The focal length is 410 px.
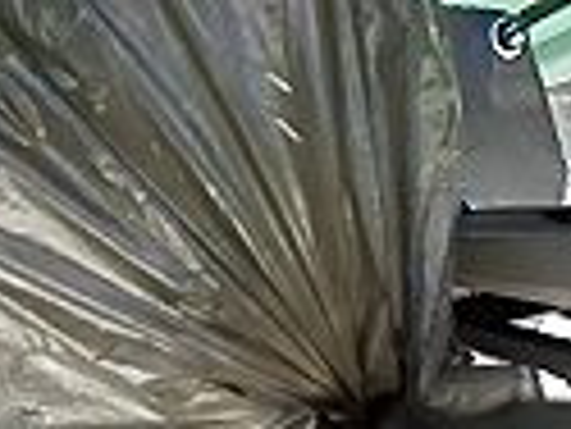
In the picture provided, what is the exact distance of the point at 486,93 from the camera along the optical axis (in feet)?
1.80

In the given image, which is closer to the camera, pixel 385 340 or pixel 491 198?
pixel 385 340

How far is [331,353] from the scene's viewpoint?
134mm

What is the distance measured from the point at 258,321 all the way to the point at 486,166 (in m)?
0.52

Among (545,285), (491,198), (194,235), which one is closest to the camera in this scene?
(194,235)

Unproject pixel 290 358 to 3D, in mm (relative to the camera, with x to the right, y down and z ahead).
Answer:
(1, 47, 134)

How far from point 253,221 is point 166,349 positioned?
5.1cm

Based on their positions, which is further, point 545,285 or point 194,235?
point 545,285

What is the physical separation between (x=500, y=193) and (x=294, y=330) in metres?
0.48

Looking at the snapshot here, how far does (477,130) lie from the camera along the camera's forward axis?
0.55 meters

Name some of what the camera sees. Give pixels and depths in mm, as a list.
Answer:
- bag (235, 198): 135 mm

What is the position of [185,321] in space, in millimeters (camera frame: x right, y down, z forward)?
(-33, 35, 135)

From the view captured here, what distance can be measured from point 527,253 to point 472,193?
13.73 inches

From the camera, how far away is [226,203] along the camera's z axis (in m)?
0.14

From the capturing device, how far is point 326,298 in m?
0.13

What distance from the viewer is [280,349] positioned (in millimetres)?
134

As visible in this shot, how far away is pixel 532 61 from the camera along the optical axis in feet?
1.87

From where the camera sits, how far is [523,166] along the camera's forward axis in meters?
0.58
